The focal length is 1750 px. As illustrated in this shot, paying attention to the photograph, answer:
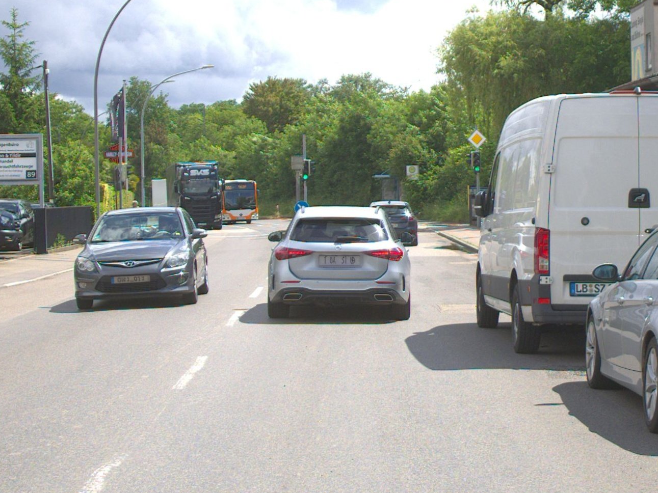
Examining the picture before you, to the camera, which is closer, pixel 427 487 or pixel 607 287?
pixel 427 487

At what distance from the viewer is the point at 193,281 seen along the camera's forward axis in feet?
83.9

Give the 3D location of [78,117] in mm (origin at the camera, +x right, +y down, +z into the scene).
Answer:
(-10451, -5337, 72969)

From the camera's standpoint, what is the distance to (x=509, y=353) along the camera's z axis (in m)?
17.3

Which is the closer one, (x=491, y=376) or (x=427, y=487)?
(x=427, y=487)

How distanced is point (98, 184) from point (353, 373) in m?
50.3

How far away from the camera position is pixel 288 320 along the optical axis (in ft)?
71.1

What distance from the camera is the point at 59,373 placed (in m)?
15.3

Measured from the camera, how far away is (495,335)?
19.6 m

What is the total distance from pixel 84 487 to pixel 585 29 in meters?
68.6

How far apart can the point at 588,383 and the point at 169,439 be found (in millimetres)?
4713

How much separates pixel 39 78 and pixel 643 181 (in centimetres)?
5795

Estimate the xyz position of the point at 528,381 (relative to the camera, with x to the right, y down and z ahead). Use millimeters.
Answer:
(1676, 1131, 14682)

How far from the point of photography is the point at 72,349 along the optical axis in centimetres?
1774

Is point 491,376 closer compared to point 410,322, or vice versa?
point 491,376

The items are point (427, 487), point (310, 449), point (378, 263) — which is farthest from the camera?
point (378, 263)

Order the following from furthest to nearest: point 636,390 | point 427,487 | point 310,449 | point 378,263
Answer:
1. point 378,263
2. point 636,390
3. point 310,449
4. point 427,487

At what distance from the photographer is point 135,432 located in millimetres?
11233

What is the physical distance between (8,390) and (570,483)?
5.88 m

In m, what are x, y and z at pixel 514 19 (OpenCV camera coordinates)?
(8.35, -10.18, 78.60)

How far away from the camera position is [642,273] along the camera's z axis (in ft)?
43.0

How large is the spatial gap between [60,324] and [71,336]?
2.22 meters

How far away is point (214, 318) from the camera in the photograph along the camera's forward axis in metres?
21.9
